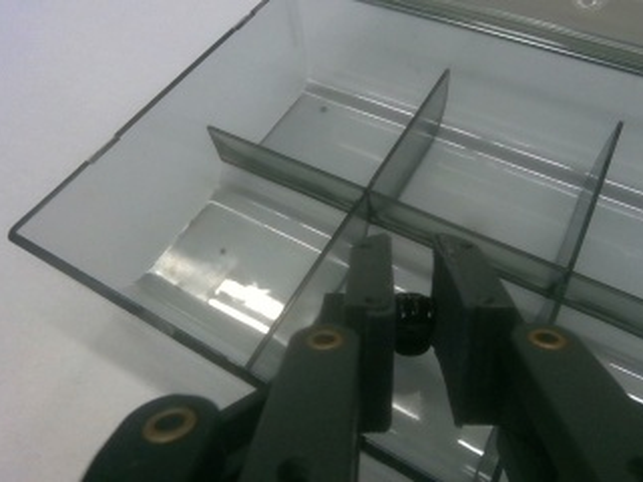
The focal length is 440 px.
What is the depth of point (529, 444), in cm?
6.2
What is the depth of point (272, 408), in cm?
5.5
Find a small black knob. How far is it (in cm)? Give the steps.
Location: (410, 320)
Edges: (413, 354), (415, 294)
Span in pixels = sqrt((415 - 413)^2 + (354 - 294)^2) = 60 px
Actual span: about 1.3 cm
Depth = focal length * actual span / span in pixels = 440 * 1.3 / 60 = 9.5 cm
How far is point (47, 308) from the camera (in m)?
0.143
